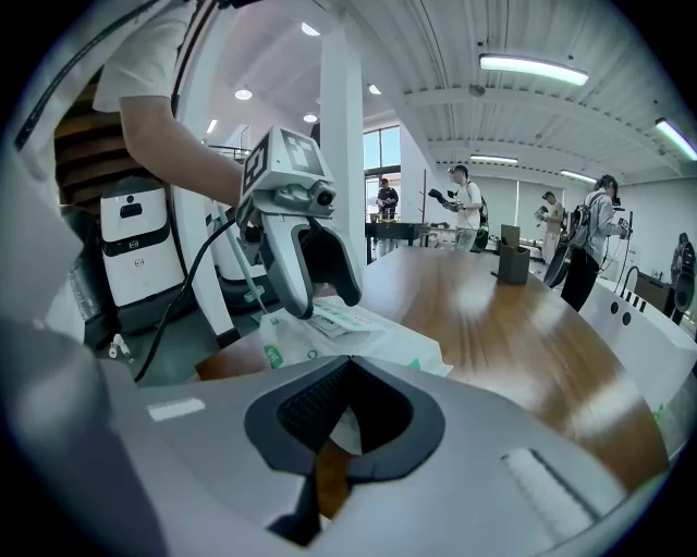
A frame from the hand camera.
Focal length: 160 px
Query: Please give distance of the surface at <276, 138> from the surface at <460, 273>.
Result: 528 millimetres
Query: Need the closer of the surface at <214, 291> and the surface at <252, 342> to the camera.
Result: The surface at <252, 342>
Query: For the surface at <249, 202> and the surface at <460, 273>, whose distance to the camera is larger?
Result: The surface at <460, 273>
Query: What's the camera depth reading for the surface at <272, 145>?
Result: 115 millimetres
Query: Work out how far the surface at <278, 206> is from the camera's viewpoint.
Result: 138 millimetres
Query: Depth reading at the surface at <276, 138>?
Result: 117 millimetres
